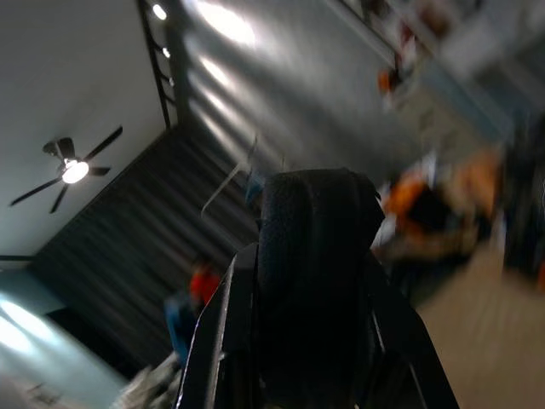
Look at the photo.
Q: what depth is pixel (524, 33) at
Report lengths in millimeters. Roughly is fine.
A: 1161 millimeters from the camera.
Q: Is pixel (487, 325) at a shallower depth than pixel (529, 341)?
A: no
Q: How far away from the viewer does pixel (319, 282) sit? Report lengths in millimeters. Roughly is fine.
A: Depth: 75 millimeters.
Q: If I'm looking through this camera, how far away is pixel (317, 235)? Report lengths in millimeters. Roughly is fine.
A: Depth: 75 millimeters.
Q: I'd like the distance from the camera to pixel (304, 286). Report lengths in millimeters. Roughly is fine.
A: Maybe 75 millimeters.
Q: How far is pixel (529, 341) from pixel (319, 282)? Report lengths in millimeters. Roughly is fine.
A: Roughly 326 millimeters.
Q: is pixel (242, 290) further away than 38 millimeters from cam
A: yes
